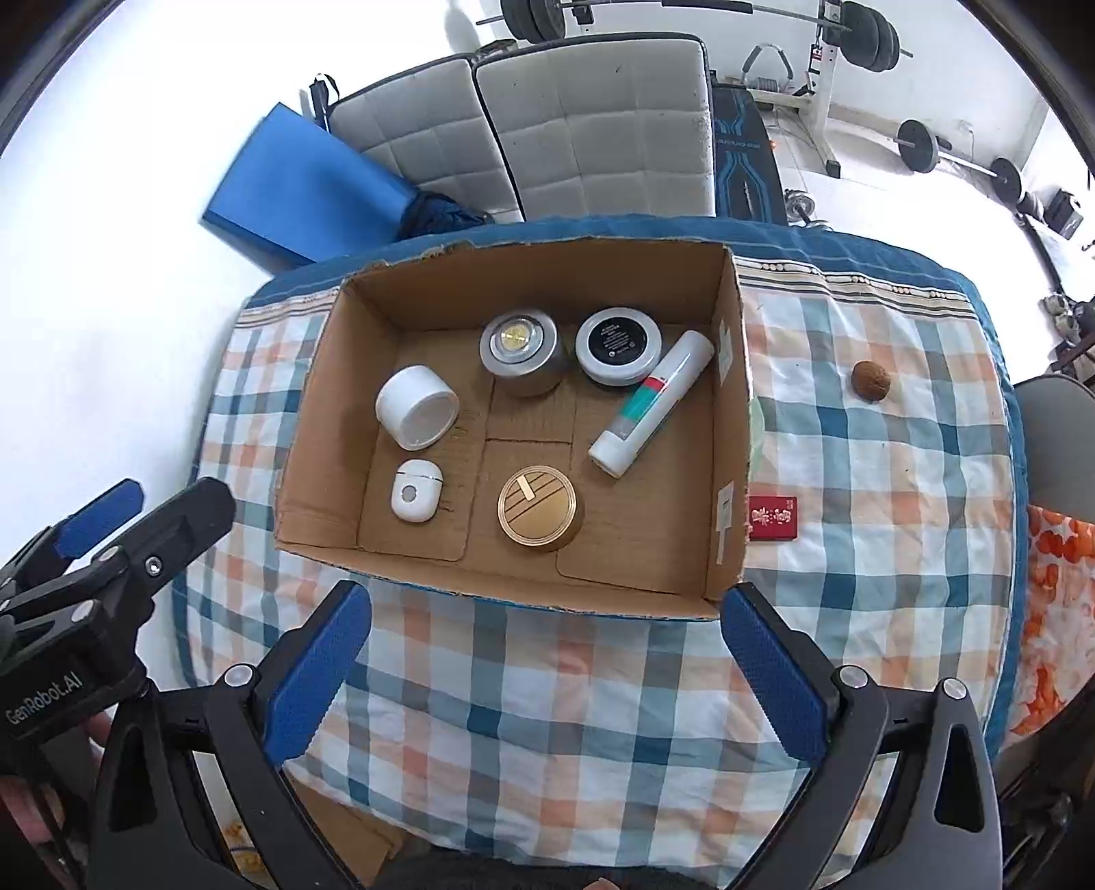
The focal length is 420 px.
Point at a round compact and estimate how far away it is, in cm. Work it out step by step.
Position in the image: (617, 344)
Edge pixels: (575, 347), (661, 347)
Size in pixels = 661 - 575 = 86 px
Real size: about 6.9 cm
Depth = focal length * real size / size in pixels = 420 * 6.9 / 86 = 33.7 cm
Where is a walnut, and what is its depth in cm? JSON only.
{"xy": [868, 375], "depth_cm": 28.2}
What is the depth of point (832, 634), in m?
0.26
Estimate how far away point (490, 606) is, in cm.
32.8
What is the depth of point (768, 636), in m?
0.08
